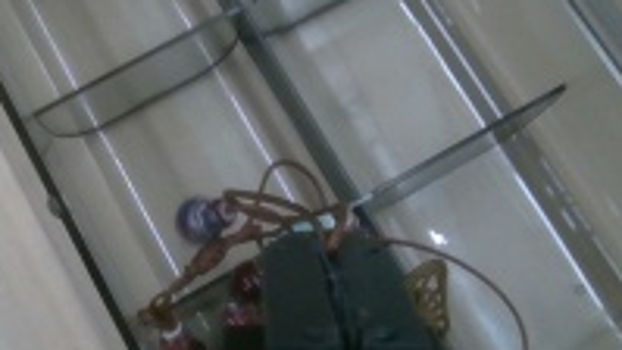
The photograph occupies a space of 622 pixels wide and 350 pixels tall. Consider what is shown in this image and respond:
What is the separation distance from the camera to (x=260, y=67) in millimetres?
196

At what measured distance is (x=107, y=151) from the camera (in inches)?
7.41

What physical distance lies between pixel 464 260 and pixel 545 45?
6.7 cm

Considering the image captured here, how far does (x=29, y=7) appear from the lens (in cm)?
19.9

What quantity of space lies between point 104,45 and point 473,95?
0.107m

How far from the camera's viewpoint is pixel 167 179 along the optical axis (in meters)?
0.187

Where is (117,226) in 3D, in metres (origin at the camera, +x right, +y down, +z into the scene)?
(-0.054, 0.014, 0.183)

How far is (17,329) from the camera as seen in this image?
0.174 meters

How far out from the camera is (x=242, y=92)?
0.195 metres

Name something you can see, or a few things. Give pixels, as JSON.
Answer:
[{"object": "brown beaded cord", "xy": [210, 223]}, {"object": "box", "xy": [1, 85]}]

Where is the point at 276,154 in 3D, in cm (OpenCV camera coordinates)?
(-1.0, -0.5, 19.1)

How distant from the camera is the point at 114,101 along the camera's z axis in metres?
0.180

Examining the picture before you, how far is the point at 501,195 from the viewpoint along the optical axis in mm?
191

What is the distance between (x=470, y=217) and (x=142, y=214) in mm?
90

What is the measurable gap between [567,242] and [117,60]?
136mm
